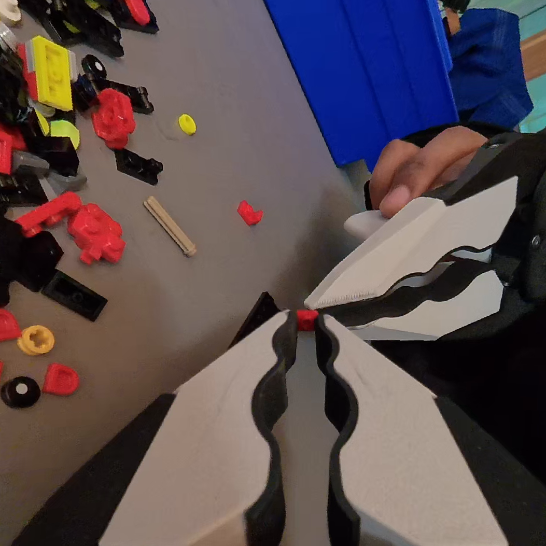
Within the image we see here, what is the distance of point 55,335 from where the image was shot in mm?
122

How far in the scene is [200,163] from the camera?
20.9 centimetres

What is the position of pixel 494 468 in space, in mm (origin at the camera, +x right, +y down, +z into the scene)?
(41, 36, 68)

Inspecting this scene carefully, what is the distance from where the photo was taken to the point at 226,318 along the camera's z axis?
18.8cm

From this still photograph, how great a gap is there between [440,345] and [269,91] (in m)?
0.21

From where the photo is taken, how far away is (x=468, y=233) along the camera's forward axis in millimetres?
169

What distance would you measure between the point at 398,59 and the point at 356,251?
21.8 cm

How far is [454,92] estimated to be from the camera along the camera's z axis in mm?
2279

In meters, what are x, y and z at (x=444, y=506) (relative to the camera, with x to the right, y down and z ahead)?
(0.029, 0.039, 0.062)

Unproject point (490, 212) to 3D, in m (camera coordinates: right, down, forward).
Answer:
(0.090, -0.023, 0.172)

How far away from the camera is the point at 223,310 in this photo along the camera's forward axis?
187 millimetres

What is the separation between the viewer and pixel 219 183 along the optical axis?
218 millimetres

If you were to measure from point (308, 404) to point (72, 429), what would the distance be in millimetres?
135

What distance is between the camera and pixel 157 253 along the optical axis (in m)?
0.17

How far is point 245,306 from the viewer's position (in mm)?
202
